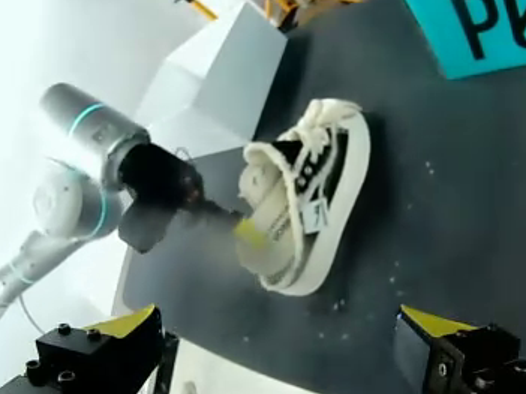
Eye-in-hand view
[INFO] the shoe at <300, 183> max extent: 24 centimetres.
